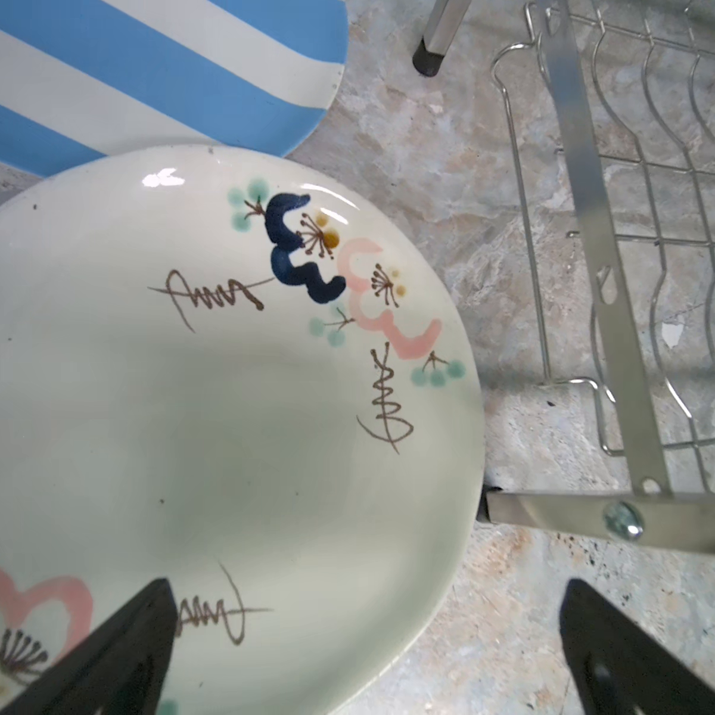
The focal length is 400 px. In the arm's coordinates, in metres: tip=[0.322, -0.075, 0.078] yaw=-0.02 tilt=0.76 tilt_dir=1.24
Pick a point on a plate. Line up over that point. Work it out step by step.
Plate: pixel (179, 391)
Spot straight below the gripper: (317, 552)
Offset right in the picture ~ -0.054 m
Offset up in the picture ~ 0.056 m
Picture right, in the arm's axes = (cos(yaw), sin(yaw)) = (cos(-0.02), sin(-0.02)) = (1.000, -0.020)
Picture up, in the arm's axes = (-sin(yaw), cos(yaw)) = (0.020, 1.000)
Move = offset right * picture right + offset up * picture up = -0.054 * (1.000, -0.020) + 0.056 * (0.020, 1.000) = (-0.053, 0.057) m
New position = tip + move = (0.322, -0.075) + (-0.053, 0.057) = (0.269, -0.018) m
Length of the move = sqrt((-0.053)**2 + 0.057**2) = 0.078 m
Lined up before moving (within 0.02 m)? 0.078 >= 0.02, so no
